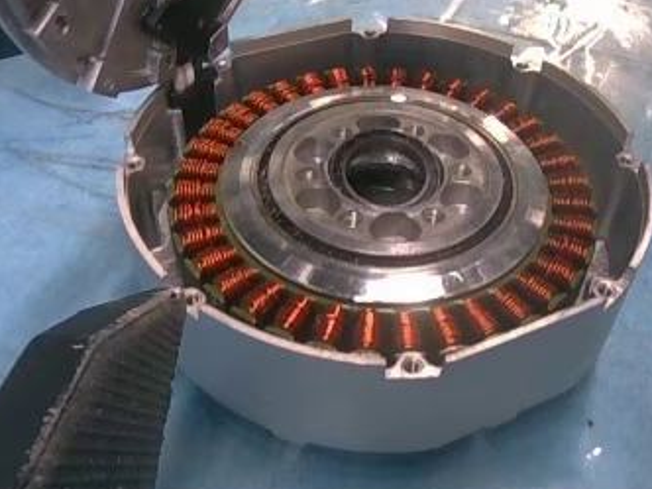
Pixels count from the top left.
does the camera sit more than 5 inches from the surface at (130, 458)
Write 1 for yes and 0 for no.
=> 0
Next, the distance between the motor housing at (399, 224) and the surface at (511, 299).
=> 0.9 inches
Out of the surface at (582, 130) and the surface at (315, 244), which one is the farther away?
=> the surface at (582, 130)
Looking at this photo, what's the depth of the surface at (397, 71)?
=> 6.5 inches
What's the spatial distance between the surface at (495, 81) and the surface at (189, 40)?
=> 2.5 inches
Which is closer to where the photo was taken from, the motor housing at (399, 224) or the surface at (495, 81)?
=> the motor housing at (399, 224)
